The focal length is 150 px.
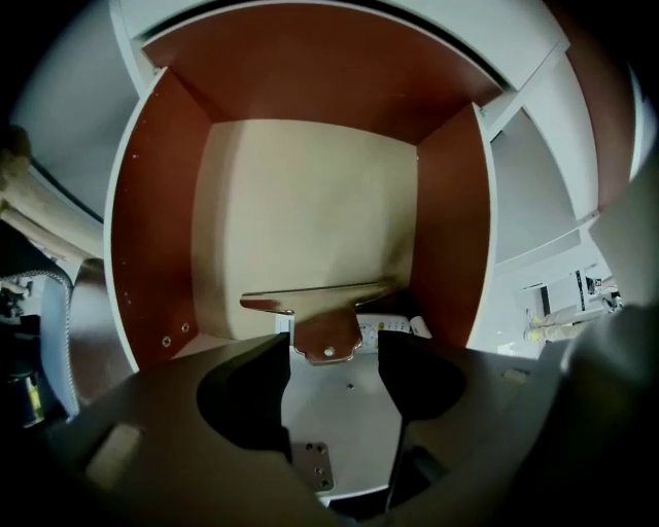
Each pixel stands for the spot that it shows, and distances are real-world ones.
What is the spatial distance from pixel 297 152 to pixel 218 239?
0.114 m

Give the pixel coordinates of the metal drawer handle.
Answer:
[327, 335]

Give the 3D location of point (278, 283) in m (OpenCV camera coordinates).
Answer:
(-0.052, 0.023, 0.146)

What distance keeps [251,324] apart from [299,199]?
0.448ft

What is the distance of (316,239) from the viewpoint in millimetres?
146

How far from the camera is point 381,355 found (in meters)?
0.082

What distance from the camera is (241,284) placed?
141 millimetres

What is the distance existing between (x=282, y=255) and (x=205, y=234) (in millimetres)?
84

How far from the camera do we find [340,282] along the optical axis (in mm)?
153

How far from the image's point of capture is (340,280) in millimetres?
152

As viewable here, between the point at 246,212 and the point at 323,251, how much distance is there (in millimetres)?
83

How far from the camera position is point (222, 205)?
0.424ft

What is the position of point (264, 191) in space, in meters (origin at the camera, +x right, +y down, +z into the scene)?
(-0.065, -0.064, 0.134)

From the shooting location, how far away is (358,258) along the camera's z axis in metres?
0.153

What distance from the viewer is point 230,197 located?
12.9 centimetres
